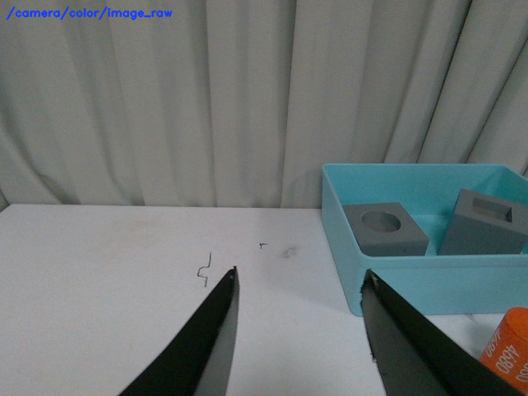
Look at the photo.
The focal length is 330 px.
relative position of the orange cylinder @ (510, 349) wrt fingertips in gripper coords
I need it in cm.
22 centimeters right / 20 centimeters down / 11 centimeters forward
